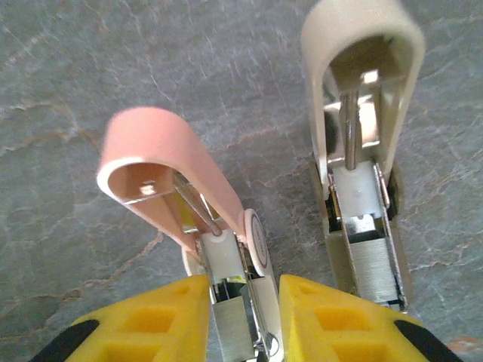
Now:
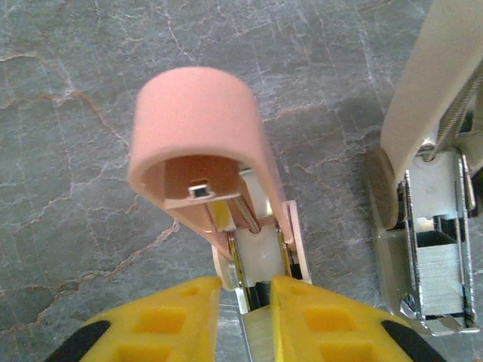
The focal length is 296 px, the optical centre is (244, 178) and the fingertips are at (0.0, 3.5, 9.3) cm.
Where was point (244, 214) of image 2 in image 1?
[204, 218]
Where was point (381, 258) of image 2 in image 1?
[330, 257]
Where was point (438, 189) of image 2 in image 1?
[362, 193]
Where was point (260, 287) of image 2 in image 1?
[226, 283]
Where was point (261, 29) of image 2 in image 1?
[223, 73]
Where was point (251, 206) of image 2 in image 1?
[208, 211]
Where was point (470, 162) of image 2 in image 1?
[382, 168]
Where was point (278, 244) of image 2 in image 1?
[236, 245]
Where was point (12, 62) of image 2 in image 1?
[31, 109]
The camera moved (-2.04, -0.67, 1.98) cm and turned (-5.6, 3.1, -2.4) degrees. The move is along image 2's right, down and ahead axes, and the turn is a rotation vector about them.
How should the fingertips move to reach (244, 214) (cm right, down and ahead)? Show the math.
Same point in image 1: (204, 218)
Lens distortion: small
Without the rotation = (204, 218) rotated by (5.6, -3.1, 2.4) degrees = (187, 187)
Disparity in x = 187 - 244 = -57 px
Pixels from centre = 187 - 244 = -57 px
Depth = (focal length * move right - pixels from centre * move ahead) / disparity = (296 * (-2.04) - (-57) * 1.98) / (-57) = (-603.84 - (-112.86)) / (-57) = -490.98 / (-57) = 8.6 cm
Right of the camera = (x - centre x) * depth / focal length = (244 - 244) * 8.6 / 296 = 0.0 cm
Down from the camera = (y - centre y) * depth / focal length = (214 - 178) * 8.6 / 296 = 1.0 cm
From the fingertips = (right, down, depth) - fingertips = (0.0, 1.0, 8.6) - (0.0, 3.5, 9.3) = (0.0, -2.5, -0.7) cm
Is that point where the fingertips would close? no
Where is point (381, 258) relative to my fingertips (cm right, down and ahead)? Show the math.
Same point in image 1: (330, 257)
Lens distortion: small
Without the rotation = (330, 257) rotated by (5.6, -3.1, 2.4) degrees = (309, 229)
Disparity in x = 309 - 381 = -72 px
Pixels from centre = 309 - 244 = 65 px
Depth = (focal length * move right - pixels from centre * move ahead) / disparity = (296 * (-2.04) - 65 * 1.98) / (-72) = (-603.84 - 128.7) / (-72) = -732.54 / (-72) = 10.2 cm
Right of the camera = (x - centre x) * depth / focal length = (381 - 244) * 10.2 / 296 = 4.7 cm
Down from the camera = (y - centre y) * depth / focal length = (258 - 178) * 10.2 / 296 = 2.8 cm
From the fingertips = (right, down, depth) - fingertips = (4.7, 2.8, 10.2) - (0.0, 3.5, 9.3) = (4.7, -0.7, 0.9) cm
Is that point where the fingertips would close? maybe
